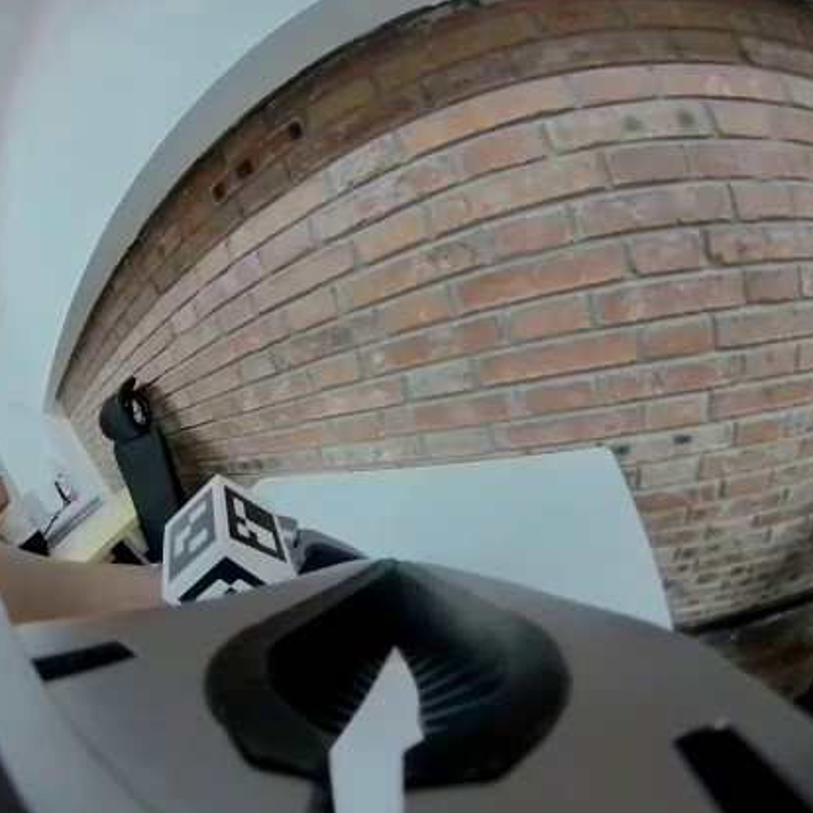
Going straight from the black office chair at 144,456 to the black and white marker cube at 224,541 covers 85 centimeters.
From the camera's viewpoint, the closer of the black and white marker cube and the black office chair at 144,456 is the black and white marker cube.
